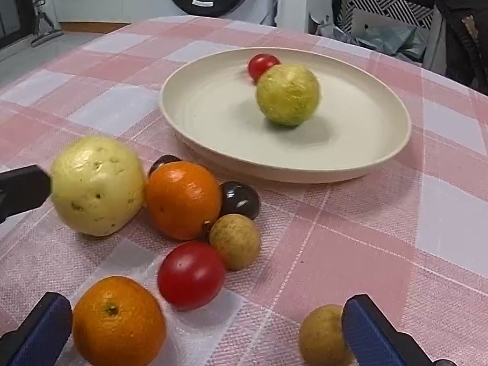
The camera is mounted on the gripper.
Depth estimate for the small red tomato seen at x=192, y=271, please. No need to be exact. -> The small red tomato seen at x=192, y=271 sits about 14 centimeters away.
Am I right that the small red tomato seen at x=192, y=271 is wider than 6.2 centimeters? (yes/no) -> no
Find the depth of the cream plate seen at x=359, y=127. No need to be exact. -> Estimated at 24 centimeters.
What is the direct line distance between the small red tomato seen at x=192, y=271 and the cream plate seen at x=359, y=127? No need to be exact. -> It's about 19 centimeters.
